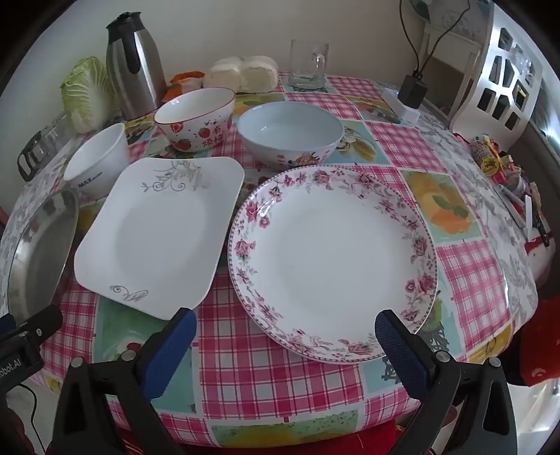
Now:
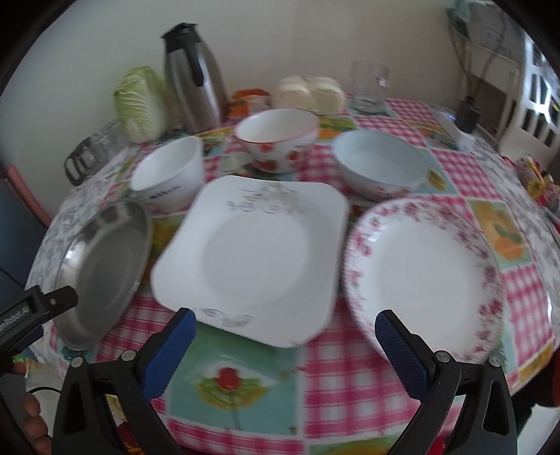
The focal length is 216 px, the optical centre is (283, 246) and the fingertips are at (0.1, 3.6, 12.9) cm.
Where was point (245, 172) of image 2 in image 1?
[165, 153]
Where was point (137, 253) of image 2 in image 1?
[68, 241]
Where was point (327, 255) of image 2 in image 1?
[218, 227]
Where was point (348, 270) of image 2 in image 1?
[235, 241]
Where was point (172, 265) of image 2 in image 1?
[89, 247]
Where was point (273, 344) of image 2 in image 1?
[158, 317]
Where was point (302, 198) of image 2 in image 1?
[206, 173]
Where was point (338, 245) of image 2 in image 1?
[232, 216]
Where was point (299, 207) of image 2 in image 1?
[202, 182]
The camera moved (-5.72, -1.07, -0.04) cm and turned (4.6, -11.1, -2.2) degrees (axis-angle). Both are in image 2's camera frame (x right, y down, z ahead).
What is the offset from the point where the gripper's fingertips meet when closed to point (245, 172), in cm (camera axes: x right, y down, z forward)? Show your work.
In image 1: (165, 153)
Lens distortion: too large to triangulate
Depth by eye ≈ 29.8 cm
Right of the camera ≈ -5.6 cm
Down from the camera ≈ -10.9 cm
From the fingertips = (right, down, depth) - fingertips = (-5.6, -10.9, 29.8) - (0.1, 3.6, 12.9) = (-5.7, -14.5, 16.9) cm
Would closing now pinch that exact spot? no
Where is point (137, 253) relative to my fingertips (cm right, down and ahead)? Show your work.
In image 1: (68, 241)
Lens distortion: too large to triangulate
Depth by eye ≈ 23.8 cm
Right of the camera ≈ -19.4 cm
Down from the camera ≈ 0.9 cm
From the fingertips = (right, down, depth) - fingertips = (-19.4, 0.9, 23.8) - (0.1, 3.6, 12.9) = (-19.5, -2.7, 10.9) cm
Would closing now pinch that exact spot? no
